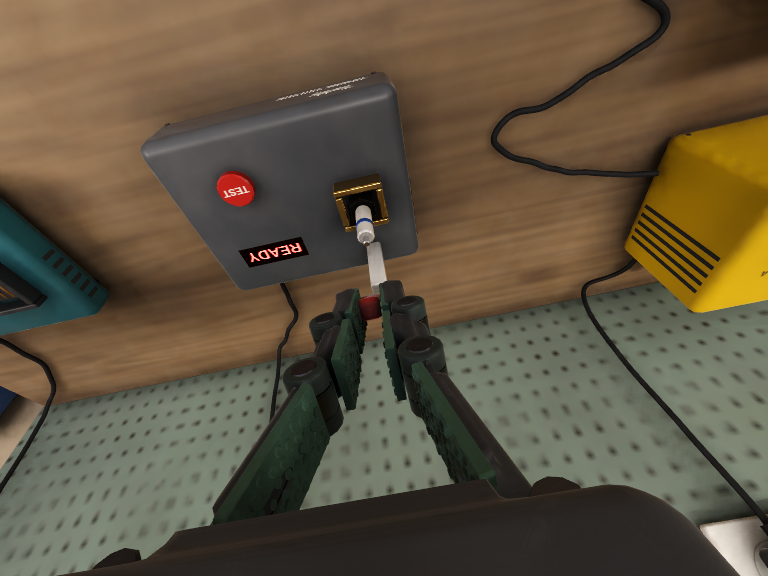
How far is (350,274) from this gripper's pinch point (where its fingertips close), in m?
0.255

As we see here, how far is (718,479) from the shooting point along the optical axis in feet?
1.051

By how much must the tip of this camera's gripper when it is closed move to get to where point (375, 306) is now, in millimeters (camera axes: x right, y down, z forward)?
(2, -7, -4)

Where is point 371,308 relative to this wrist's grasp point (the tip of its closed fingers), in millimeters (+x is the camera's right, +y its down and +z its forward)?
(0, -6, -4)

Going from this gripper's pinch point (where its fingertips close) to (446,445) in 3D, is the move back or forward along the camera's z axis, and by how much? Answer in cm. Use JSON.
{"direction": "back", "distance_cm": 8.6}

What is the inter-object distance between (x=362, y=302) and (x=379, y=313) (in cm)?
1.1

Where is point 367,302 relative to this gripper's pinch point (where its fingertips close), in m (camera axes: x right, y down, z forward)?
(-0.002, -0.009, -0.004)

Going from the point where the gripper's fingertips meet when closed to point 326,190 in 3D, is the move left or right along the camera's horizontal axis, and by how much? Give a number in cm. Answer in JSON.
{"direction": "left", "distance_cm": 4.3}

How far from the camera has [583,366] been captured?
426 millimetres

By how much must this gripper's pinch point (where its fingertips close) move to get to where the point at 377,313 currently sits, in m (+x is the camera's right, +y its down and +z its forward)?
(0.003, -0.003, -0.004)

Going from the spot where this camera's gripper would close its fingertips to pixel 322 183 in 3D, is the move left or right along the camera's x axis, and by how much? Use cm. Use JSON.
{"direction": "left", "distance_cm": 4.5}

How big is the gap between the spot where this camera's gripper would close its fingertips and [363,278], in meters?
0.259

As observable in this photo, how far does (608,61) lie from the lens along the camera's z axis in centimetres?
27.9

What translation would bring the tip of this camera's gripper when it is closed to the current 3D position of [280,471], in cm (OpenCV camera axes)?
(-2.1, 3.2, -8.6)

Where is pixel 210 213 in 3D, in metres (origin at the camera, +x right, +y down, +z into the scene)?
(-0.149, -0.064, 0.274)

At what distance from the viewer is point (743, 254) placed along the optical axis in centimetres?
28.2

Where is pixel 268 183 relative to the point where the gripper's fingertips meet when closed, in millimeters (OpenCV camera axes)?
(-89, -102, 92)

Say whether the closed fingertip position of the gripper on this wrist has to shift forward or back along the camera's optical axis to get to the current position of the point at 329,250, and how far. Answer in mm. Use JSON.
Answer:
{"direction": "forward", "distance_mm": 145}
